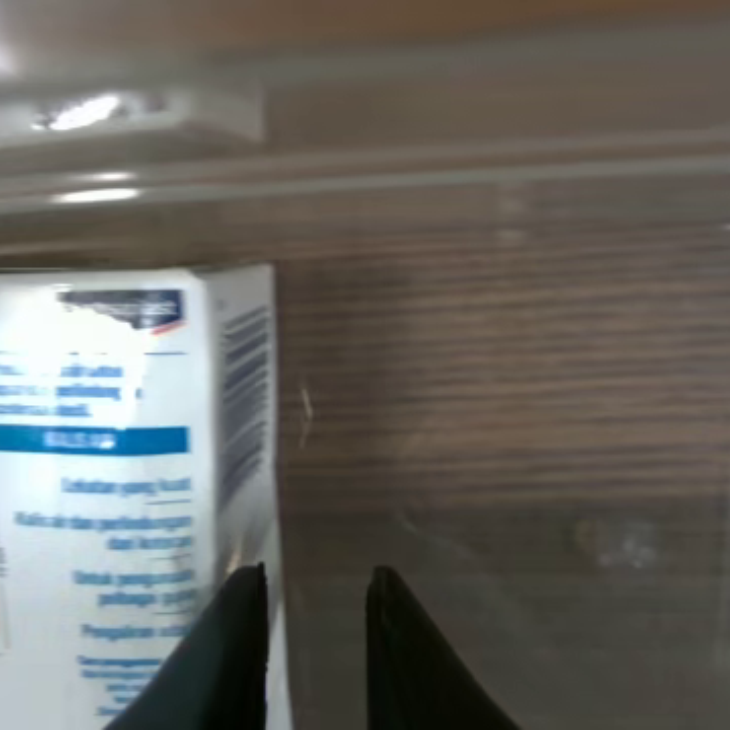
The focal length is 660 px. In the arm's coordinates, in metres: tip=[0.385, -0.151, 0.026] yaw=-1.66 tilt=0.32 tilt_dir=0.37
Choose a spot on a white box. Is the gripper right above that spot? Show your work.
White box: at (3, 426)
Going straight down, the gripper lands at: (344, 511)
Gap right in the picture ≈ -0.037 m
Gap up in the picture ≈ 0.029 m
Picture right, in the arm's axes = (cos(yaw), sin(yaw)) = (cos(-1.66), sin(-1.66)) = (-0.089, -0.996)
Picture up, in the arm's axes = (-sin(yaw), cos(yaw)) = (0.996, -0.089)
Move = gap right · picture right + gap up · picture up = -0.037 · (-0.089, -0.996) + 0.029 · (0.996, -0.089) = (0.032, 0.034) m
Goal = tip + move = (0.385, -0.151) + (0.032, 0.034) = (0.417, -0.117) m
Distance to move = √(0.032² + 0.034²) = 0.047 m
Lined up (within 0.02 m)? 0.047 ≥ 0.02, so no
